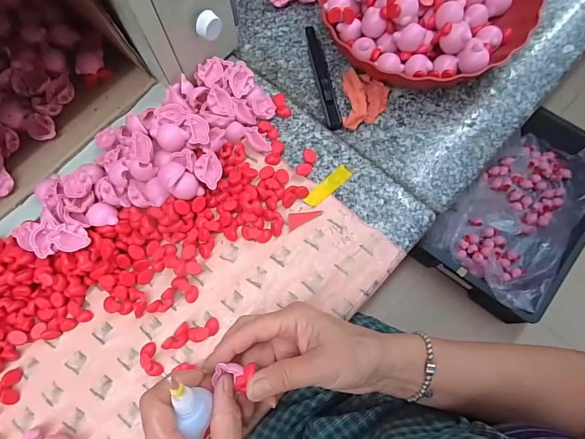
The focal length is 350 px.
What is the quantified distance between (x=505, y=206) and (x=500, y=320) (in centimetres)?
36.0

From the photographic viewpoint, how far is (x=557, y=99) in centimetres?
151.1

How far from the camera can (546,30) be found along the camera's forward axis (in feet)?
1.54

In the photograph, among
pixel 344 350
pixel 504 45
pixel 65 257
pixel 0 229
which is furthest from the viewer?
pixel 504 45

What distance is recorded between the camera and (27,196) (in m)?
0.38

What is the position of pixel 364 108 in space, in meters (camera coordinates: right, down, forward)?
(0.081, -0.126, 0.413)

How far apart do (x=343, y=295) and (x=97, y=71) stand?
0.38 meters

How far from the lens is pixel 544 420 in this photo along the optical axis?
286 millimetres

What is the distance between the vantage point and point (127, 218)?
354mm

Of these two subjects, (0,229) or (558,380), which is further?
(0,229)

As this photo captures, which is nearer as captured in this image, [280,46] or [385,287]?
[280,46]

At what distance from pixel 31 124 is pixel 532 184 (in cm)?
133.5

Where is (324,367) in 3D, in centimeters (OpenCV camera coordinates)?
(2.3, 11.0, 25.8)

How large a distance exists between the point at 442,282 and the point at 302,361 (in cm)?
95.5

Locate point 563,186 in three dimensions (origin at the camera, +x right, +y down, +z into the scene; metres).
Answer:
(0.870, -0.104, 1.184)

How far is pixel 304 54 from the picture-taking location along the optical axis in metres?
0.47

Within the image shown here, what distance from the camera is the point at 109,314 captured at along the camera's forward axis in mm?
345

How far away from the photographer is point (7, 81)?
398 mm

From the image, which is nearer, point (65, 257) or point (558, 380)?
point (558, 380)

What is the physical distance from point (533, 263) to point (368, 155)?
93.4cm

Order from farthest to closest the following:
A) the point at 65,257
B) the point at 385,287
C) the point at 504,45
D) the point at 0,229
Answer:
the point at 385,287
the point at 504,45
the point at 0,229
the point at 65,257

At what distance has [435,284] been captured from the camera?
110.3cm

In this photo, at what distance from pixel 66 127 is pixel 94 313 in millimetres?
218
